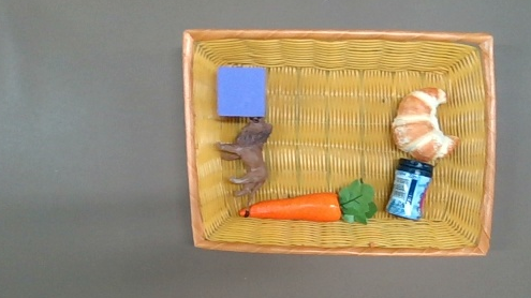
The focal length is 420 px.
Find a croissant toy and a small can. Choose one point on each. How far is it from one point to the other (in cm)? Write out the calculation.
Croissant toy: at (418, 135), depth ≈ 54.3 cm
Small can: at (414, 175), depth ≈ 55.2 cm
Difference across the image ≈ 5.2 cm
Depth difference = 55.2 − 54.3 = 0.9 cm
Total distance = √(difference across the image² + depth difference²) = √(5.2² + 0.9²) = 5.3 cm
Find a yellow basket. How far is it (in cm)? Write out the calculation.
Pixel: (337, 84)
Edge pixels: (187, 142), (495, 142)
Size in pixels = 495 − 187 = 308 px
Physical size ≈ 39.5 cm
Depth = focal length × physical size ÷ size in pixels = 420 × 39.5 ÷ 308 = 53.9 cm
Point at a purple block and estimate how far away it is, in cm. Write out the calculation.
Pixel: (242, 86)
Edge pixels: (241, 68), (241, 116)
Size in pixels = 116 − 68 = 48 px
Physical size ≈ 5.9 cm
Depth = focal length × physical size ÷ size in pixels = 420 × 5.9 ÷ 48 = 51.6 cm
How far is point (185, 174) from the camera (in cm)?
60.1
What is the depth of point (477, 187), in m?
0.55
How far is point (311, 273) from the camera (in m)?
0.61
